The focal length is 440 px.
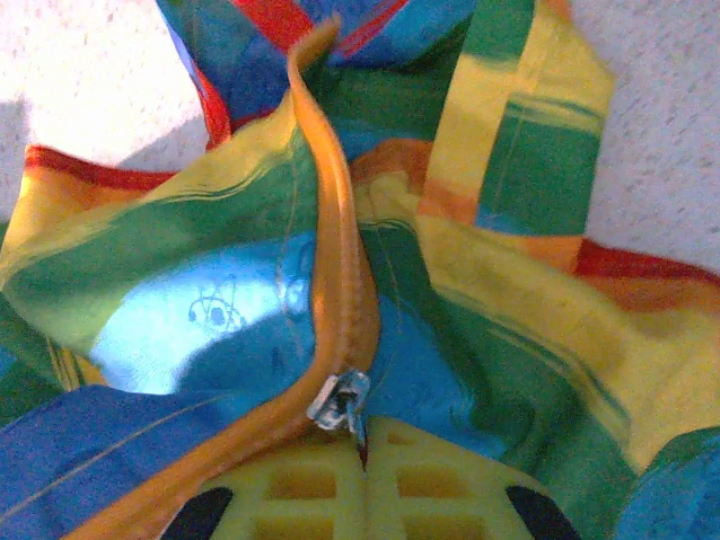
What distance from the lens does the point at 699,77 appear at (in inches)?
9.18

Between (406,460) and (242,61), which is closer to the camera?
(406,460)

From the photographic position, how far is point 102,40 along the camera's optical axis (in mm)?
288

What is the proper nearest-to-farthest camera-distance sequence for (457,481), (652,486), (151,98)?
(457,481) → (652,486) → (151,98)

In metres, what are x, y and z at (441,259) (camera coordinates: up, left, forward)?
(0.005, -0.038, 0.203)

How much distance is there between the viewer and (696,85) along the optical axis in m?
0.23

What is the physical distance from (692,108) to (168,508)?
11.35 inches

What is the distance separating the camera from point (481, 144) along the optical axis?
8.21 inches

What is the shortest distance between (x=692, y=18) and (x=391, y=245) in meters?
0.21

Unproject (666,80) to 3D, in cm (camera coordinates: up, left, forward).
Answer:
(10.2, -16.5, 23.5)

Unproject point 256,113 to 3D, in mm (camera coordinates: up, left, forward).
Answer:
(86, 57, 243)

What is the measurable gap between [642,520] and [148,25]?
0.38m

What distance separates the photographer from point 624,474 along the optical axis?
169 mm

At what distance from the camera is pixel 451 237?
0.672 feet

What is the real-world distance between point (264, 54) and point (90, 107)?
12.2cm

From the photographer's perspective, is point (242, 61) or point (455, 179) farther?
point (242, 61)

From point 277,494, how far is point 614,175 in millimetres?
232

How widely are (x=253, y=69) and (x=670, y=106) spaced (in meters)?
0.23

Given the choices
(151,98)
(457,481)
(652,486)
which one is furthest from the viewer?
(151,98)

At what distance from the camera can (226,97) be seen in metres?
0.25

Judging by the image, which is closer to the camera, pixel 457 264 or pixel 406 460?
pixel 406 460

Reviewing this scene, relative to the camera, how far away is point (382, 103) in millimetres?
236

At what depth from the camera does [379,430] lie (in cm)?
8.2
